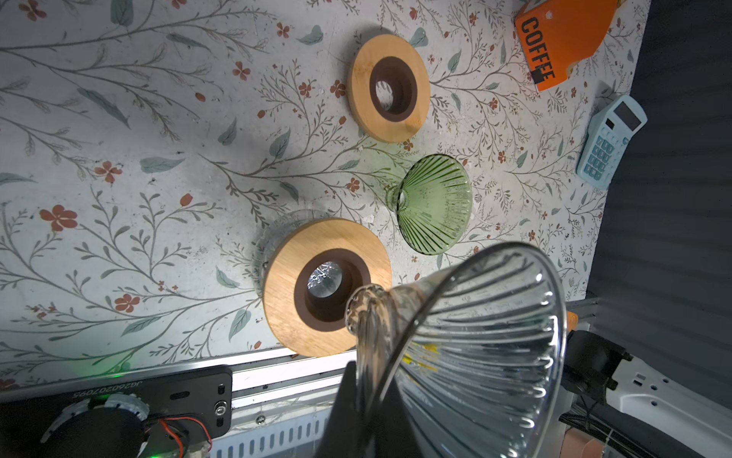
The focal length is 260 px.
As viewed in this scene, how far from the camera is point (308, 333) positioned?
0.188m

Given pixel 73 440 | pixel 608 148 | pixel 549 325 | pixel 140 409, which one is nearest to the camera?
pixel 549 325

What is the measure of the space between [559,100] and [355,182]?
1.351 ft

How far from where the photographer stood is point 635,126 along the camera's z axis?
0.510 metres

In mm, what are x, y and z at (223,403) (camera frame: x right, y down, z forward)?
(-148, 169, 266)

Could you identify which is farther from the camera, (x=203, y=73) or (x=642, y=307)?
(x=642, y=307)

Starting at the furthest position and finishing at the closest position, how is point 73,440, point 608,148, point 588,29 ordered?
point 608,148
point 588,29
point 73,440

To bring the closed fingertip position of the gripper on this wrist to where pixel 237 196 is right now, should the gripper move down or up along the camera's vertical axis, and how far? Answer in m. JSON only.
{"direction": "up", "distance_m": 0.080}

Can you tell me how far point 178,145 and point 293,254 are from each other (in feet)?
0.488

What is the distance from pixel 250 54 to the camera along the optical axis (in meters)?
0.235

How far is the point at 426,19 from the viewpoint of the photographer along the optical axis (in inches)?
12.16

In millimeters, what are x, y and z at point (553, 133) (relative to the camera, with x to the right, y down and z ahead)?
(332, -158, 455)

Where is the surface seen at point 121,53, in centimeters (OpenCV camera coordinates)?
(-18.9, -12.7, 19.7)

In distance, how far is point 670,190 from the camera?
550 millimetres

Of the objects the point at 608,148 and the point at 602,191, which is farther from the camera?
the point at 602,191

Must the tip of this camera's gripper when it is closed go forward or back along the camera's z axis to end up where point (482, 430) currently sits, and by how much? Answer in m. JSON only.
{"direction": "forward", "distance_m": 0.029}

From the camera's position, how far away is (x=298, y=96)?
0.850 feet

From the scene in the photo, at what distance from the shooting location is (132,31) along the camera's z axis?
0.198 metres

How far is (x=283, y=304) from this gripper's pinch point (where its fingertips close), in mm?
100

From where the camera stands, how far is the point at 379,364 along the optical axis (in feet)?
0.257

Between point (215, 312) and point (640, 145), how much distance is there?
89.4 cm

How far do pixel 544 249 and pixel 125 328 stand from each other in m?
0.626

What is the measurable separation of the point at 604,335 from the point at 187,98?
92.5 centimetres

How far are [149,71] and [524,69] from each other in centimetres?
47.3

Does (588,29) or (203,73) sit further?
(588,29)

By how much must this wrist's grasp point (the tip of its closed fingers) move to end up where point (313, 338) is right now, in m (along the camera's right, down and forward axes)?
(-0.039, 0.025, 0.097)

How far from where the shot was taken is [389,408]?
0.070 m
